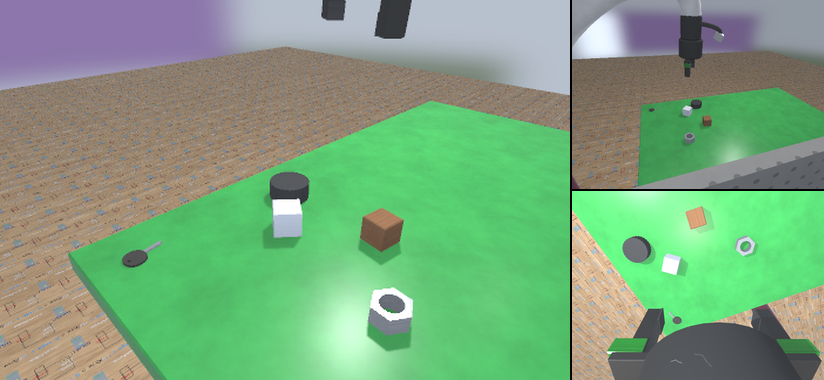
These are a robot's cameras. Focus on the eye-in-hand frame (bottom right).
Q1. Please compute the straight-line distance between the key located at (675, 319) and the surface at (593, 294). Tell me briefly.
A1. Just about 47.8 inches.

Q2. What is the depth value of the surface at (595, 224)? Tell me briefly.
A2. Its depth is about 13.9 inches.

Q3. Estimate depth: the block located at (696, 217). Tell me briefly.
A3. 12.1 inches from the camera.

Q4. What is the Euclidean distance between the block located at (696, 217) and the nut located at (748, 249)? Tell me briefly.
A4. The distance is about 5.6 inches.

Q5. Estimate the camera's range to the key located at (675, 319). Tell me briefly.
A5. 18.5 inches, roughly.

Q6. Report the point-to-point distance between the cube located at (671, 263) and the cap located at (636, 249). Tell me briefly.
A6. My estimate is 3.4 inches.

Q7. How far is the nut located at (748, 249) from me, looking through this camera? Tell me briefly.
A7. Depth: 14.0 inches.

